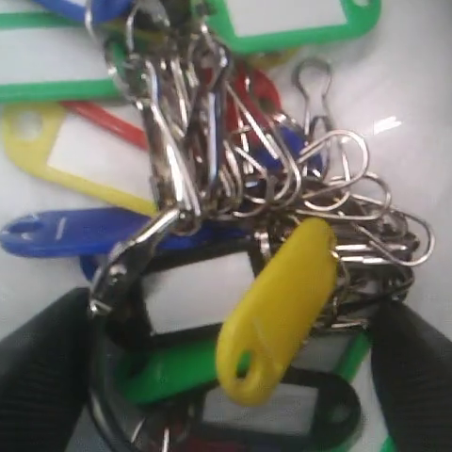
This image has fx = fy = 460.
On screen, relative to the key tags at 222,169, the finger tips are lower.
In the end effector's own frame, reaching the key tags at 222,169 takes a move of 3 millimetres to the left, 43 millimetres up and 2 millimetres back.
